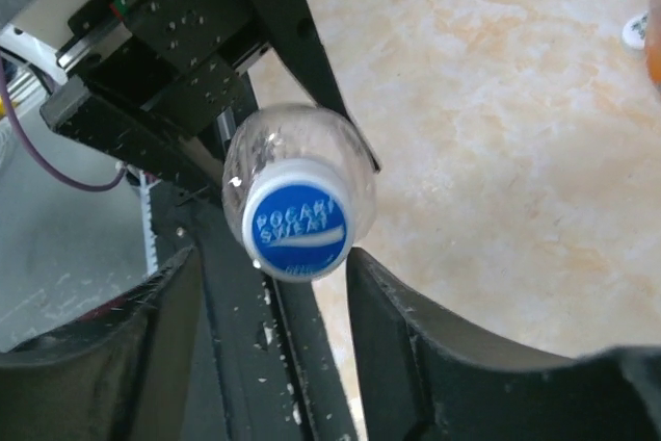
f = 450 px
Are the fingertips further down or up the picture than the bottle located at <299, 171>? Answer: Down.
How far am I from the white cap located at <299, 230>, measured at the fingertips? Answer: 3.7 centimeters.
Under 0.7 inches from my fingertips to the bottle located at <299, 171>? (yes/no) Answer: No.
